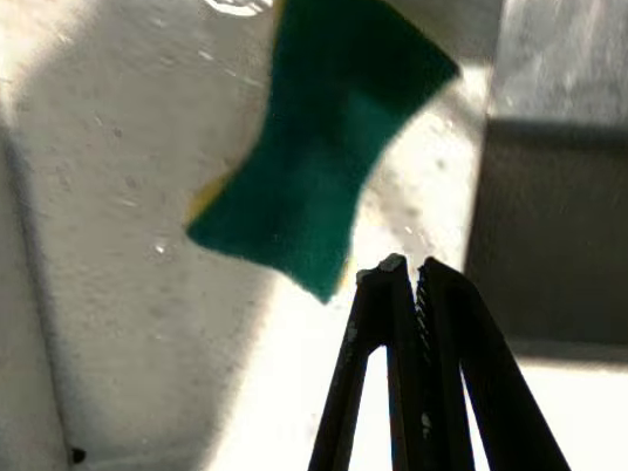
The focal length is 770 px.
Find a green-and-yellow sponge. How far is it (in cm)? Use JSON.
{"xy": [319, 158], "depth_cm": 23.1}
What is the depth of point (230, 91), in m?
0.240
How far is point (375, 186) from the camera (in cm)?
25.0
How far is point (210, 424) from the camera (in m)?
0.316
